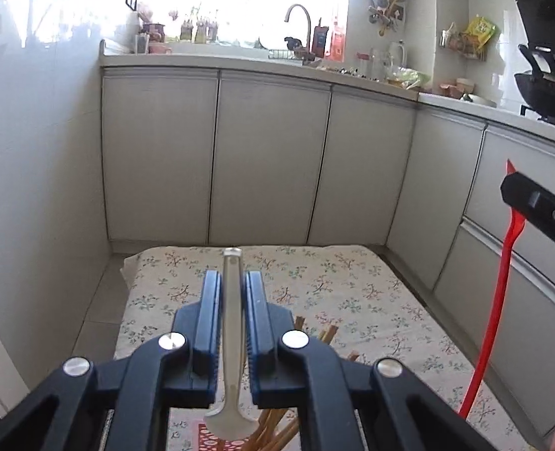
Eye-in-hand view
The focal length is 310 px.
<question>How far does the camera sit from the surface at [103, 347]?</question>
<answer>0.705 m</answer>
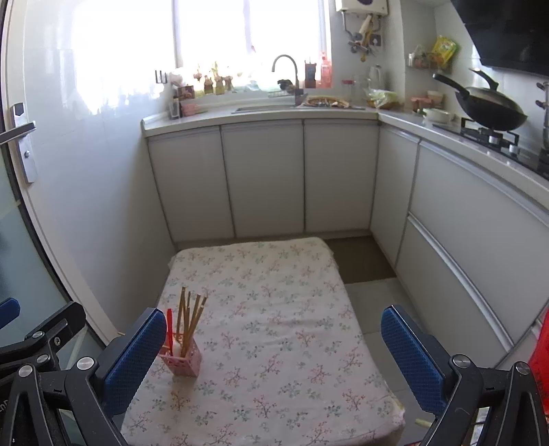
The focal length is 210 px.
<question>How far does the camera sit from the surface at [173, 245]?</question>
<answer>1.356 m</answer>
